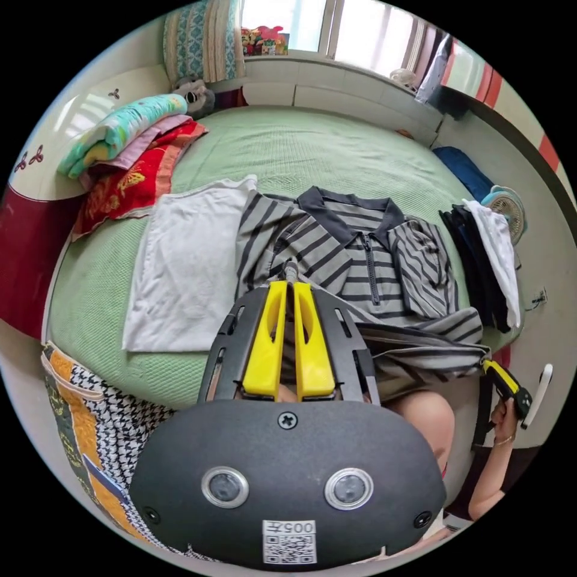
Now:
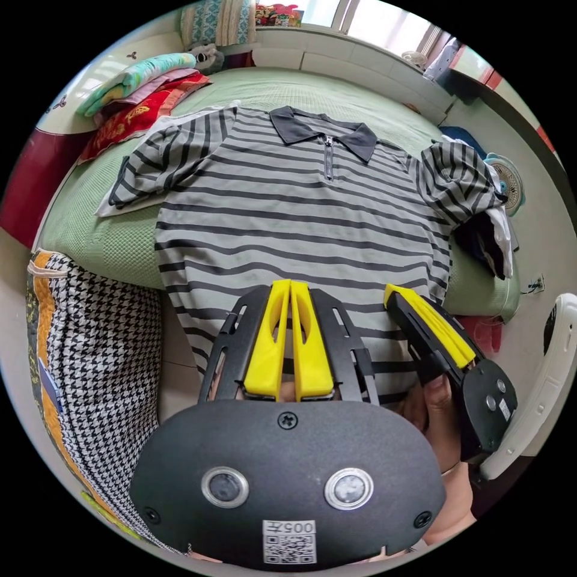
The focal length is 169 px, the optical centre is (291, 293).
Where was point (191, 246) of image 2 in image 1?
hidden
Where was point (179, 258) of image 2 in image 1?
hidden
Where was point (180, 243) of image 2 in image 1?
hidden
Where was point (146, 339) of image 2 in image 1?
hidden
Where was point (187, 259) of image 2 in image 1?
hidden
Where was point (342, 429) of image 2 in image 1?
on the gripper
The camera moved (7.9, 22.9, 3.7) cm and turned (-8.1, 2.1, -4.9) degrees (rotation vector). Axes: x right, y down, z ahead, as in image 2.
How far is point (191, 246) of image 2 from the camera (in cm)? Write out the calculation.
Match in image 1: hidden, so can't triangulate
Depth by eye ≈ 22.8 cm
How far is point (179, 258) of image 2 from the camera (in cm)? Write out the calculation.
Match in image 1: hidden, so can't triangulate
Depth by eye ≈ 23.5 cm
